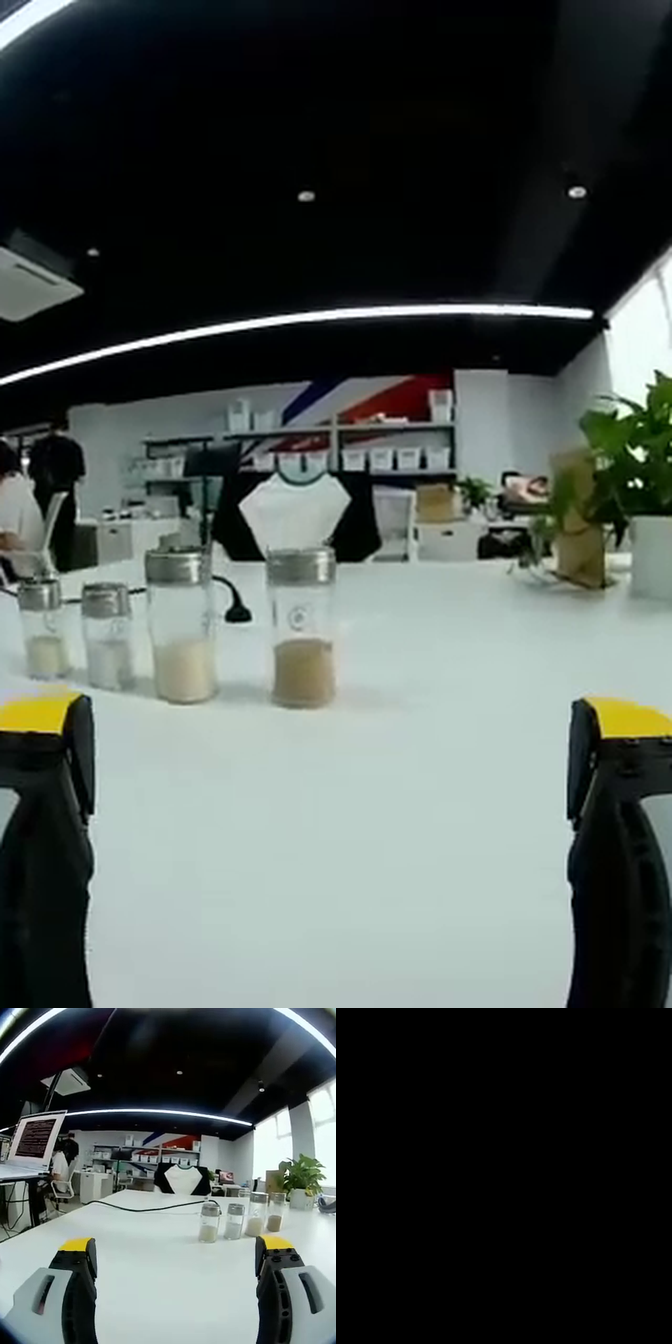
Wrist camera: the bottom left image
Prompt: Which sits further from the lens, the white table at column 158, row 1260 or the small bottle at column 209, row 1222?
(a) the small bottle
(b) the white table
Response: (a)

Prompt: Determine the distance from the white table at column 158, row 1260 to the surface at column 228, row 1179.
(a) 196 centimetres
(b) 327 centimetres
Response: (b)

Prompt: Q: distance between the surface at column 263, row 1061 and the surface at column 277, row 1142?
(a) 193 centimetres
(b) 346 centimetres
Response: (a)

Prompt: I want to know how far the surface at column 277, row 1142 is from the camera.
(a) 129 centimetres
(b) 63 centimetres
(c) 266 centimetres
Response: (c)

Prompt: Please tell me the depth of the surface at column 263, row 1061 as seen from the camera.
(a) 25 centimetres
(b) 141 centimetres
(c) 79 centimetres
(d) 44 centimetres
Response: (b)

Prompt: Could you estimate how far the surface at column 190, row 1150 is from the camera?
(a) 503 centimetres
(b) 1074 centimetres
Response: (a)

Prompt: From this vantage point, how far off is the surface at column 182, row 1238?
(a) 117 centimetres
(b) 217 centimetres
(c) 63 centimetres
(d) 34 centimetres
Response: (d)

